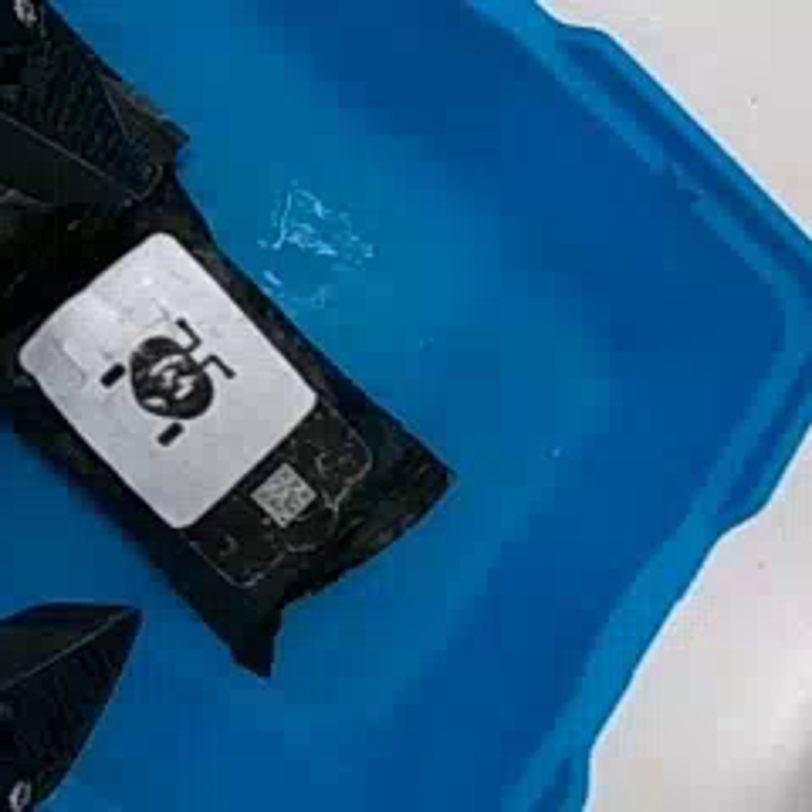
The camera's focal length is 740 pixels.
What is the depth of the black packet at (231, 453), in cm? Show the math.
Actual span ≈ 13.8 cm
Edges: (15, 241), (351, 570)
Span in pixels = √((351 − 15)² + (570 − 241)²) = 470 px
Depth = focal length × actual span ÷ span in pixels = 740 × 13.8 ÷ 470 = 21.7 cm
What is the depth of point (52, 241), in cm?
20.8
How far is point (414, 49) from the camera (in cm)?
21.9
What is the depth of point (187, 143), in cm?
24.0
